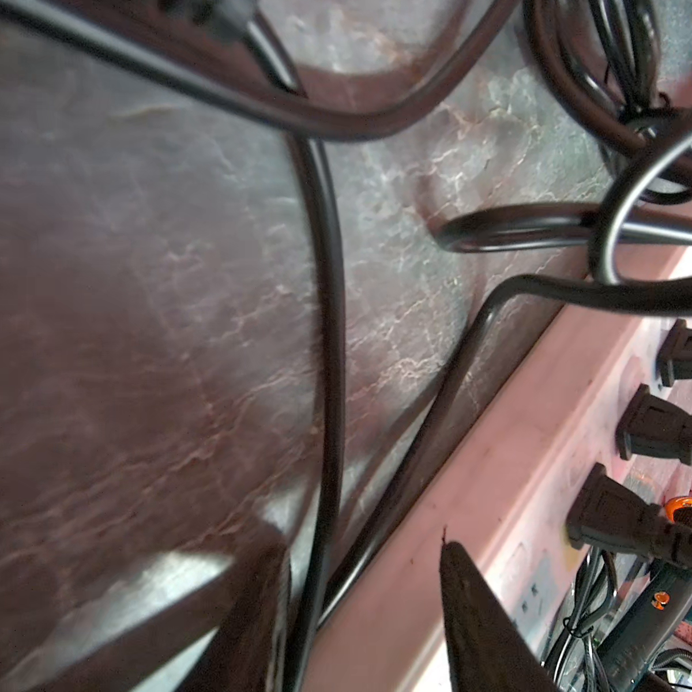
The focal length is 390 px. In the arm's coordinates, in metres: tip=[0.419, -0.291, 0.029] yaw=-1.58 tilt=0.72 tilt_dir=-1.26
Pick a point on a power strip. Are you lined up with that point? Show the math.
Power strip: pixel (497, 500)
Going straight down, the gripper lands at: (338, 537)
Error right in the picture ≈ 0.044 m
Error up in the picture ≈ 0.000 m
Picture right, in the arm's axes = (cos(yaw), sin(yaw)) = (cos(-1.58), sin(-1.58)) = (-0.009, -1.000)
Picture up, in the arm's axes = (-sin(yaw), cos(yaw)) = (1.000, -0.009)
Move = error right * picture right + error up * picture up = 0.044 * (-0.009, -1.000) + 0.000 * (1.000, -0.009) = (0.000, -0.044) m
Goal = tip + move = (0.419, -0.291) + (0.000, -0.044) = (0.419, -0.335) m
Length of the move = sqrt(0.000^2 + (-0.044)^2) = 0.044 m
Lined up (within 0.02 m)? 0.044 >= 0.02, so no
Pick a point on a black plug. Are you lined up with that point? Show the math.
Black plug: pixel (658, 431)
Going straight down, the gripper lands at: (338, 537)
Error right in the picture ≈ 0.124 m
Error up in the picture ≈ 0.003 m
Picture right, in the arm's axes = (cos(yaw), sin(yaw)) = (cos(-1.58), sin(-1.58)) = (-0.009, -1.000)
Picture up, in the arm's axes = (-sin(yaw), cos(yaw)) = (1.000, -0.009)
Move = error right * picture right + error up * picture up = 0.124 * (-0.009, -1.000) + 0.003 * (1.000, -0.009) = (0.002, -0.124) m
Goal = tip + move = (0.419, -0.291) + (0.002, -0.124) = (0.421, -0.415) m
Length of the move = sqrt(0.002^2 + (-0.124)^2) = 0.124 m
Lined up (within 0.02 m)? 0.124 >= 0.02, so no
